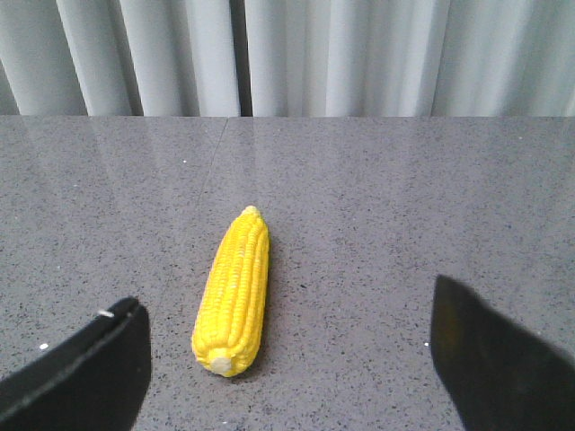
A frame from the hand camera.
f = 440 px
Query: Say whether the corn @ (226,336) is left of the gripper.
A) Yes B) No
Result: A) Yes
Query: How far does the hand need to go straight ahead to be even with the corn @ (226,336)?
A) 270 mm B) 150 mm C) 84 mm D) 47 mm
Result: B) 150 mm
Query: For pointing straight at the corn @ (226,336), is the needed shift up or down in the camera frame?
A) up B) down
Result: B) down
